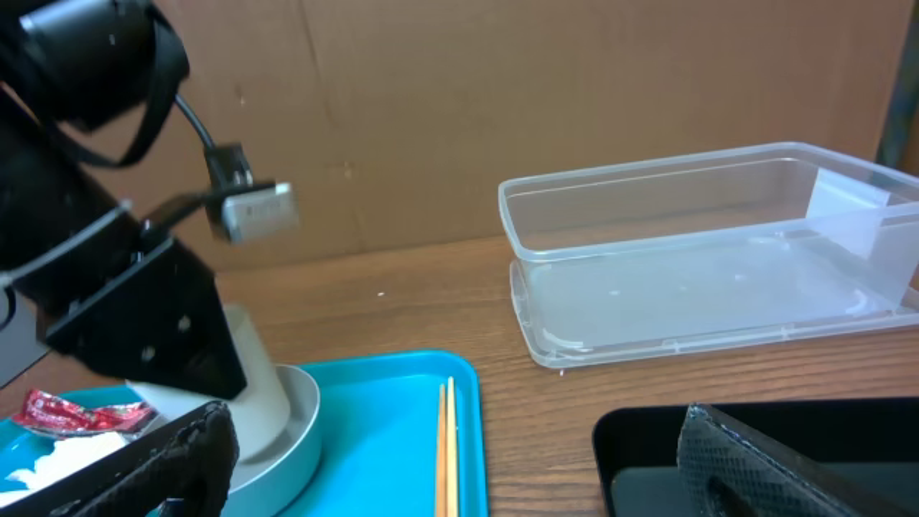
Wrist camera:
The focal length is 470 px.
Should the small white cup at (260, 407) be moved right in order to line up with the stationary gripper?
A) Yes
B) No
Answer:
A
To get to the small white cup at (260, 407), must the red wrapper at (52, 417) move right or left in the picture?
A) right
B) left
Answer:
A
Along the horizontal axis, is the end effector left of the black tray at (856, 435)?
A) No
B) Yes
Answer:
B
